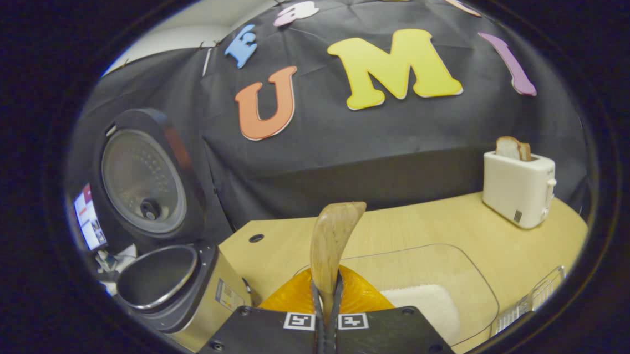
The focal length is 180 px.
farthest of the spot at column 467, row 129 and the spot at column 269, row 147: the spot at column 269, row 147
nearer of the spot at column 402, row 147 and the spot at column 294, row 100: the spot at column 402, row 147
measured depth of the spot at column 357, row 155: 53.7 cm
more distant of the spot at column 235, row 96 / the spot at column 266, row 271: the spot at column 235, row 96
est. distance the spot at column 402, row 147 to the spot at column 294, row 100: 40.2 cm
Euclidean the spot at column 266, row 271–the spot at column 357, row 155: 43.6 cm
